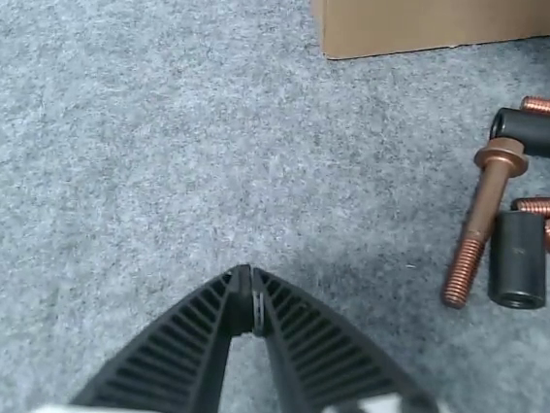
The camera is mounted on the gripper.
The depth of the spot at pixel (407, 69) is 0.224 m.
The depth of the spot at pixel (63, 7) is 0.263 m.
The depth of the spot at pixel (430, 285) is 0.175 m.
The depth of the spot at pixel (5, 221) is 0.200 m.
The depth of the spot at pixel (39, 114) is 0.227 m.
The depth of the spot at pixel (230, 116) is 0.218 m.
